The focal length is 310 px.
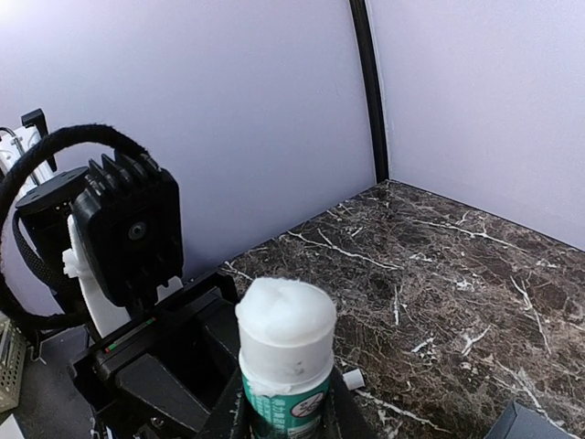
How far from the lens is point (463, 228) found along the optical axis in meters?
0.587

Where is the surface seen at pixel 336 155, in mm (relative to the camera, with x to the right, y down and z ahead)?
(140, -173, 812)

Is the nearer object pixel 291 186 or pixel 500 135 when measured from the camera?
pixel 500 135

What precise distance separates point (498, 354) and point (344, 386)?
395mm

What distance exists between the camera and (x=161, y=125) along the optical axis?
55.3cm

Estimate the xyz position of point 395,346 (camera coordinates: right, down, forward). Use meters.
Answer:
(0.155, 0.176, 0.396)

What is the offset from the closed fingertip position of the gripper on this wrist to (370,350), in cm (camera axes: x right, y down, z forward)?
(12.0, 13.0, 30.7)

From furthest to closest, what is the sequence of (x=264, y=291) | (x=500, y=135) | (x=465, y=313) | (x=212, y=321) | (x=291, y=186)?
1. (x=291, y=186)
2. (x=500, y=135)
3. (x=465, y=313)
4. (x=212, y=321)
5. (x=264, y=291)

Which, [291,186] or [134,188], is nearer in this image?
[134,188]

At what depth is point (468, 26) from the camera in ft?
1.582

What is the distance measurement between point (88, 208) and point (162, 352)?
2.99 inches

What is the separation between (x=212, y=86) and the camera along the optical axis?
581 mm

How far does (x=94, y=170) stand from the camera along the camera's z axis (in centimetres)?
9.2

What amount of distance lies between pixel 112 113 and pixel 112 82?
0.192ft

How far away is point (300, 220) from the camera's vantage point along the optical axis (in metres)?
0.813

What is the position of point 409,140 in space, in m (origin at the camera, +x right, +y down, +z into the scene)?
(0.334, -0.213, 0.775)

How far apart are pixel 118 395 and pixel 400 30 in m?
0.828

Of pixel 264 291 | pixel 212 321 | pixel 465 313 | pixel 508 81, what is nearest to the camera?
pixel 264 291

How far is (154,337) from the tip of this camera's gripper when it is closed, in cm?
6.6

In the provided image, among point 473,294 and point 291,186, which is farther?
point 291,186

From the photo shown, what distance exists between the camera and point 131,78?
0.491 metres

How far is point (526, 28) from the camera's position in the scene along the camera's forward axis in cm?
38.2

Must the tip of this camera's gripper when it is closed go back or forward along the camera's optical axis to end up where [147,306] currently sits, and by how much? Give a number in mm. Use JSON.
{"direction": "forward", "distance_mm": 50}

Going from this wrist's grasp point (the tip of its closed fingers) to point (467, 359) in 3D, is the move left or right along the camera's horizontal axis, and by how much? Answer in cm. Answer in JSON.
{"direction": "right", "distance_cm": 24.4}

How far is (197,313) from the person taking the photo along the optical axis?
0.140 meters

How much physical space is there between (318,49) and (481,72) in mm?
381

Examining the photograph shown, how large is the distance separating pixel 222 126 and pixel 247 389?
612mm
